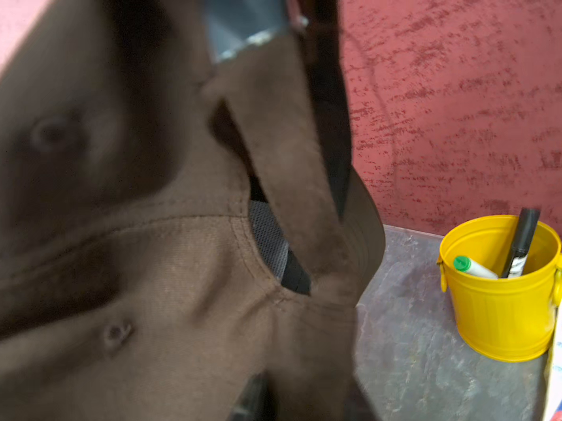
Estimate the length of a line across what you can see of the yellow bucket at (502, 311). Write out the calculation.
Physical size ≈ 14.7 cm
Edge pixels: (485, 356), (513, 215)
Apparent size = √((513 - 485)² + (356 - 215)²) = 144 px
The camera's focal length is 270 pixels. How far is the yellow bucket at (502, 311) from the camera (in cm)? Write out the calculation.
Distance from the camera = focal length · physical size / apparent size = 270 · 14.7 / 144 = 27.6 cm
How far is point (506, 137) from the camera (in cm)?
35.5
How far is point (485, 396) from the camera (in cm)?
27.1
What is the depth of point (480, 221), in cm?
29.2
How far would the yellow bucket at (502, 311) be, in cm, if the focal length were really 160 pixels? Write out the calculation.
Distance from the camera = focal length · physical size / apparent size = 160 · 14.7 / 144 = 16.3 cm
